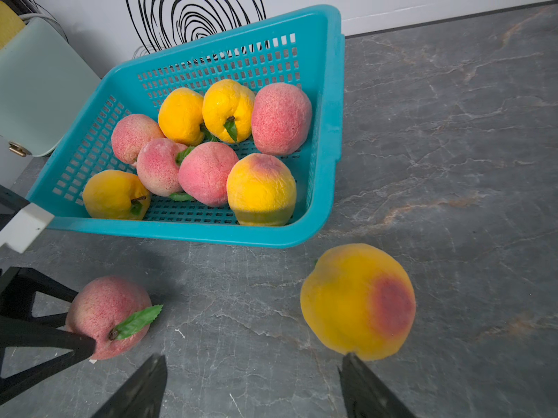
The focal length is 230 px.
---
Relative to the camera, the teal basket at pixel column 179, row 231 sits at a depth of 17.2 centimeters.
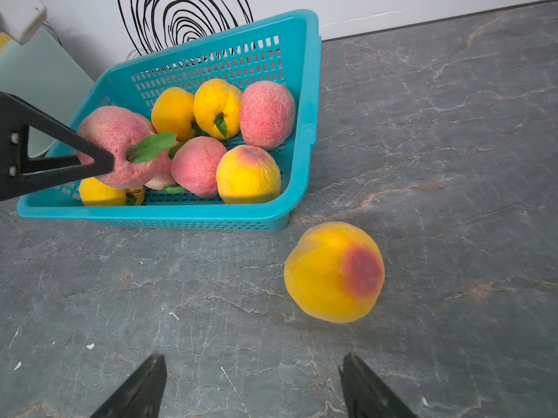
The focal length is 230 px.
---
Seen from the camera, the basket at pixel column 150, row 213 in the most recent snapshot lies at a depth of 19.4 centimeters.
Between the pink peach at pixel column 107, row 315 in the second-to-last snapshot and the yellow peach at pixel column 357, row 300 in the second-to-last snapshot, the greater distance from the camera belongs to the pink peach.
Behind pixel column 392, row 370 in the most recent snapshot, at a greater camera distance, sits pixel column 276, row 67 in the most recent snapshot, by 12.9 centimeters.
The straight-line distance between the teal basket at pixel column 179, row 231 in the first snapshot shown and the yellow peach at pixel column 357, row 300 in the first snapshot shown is 13.2 centimeters.
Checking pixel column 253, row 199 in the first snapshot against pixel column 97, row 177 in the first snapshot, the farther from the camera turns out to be pixel column 97, row 177 in the first snapshot.
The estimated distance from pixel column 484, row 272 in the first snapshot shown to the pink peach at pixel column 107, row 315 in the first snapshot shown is 33.0 centimeters.
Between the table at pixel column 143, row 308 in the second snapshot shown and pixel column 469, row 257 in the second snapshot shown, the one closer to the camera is pixel column 469, row 257 in the second snapshot shown.
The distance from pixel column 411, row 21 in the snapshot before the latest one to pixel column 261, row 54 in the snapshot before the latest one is 27.1 centimeters.
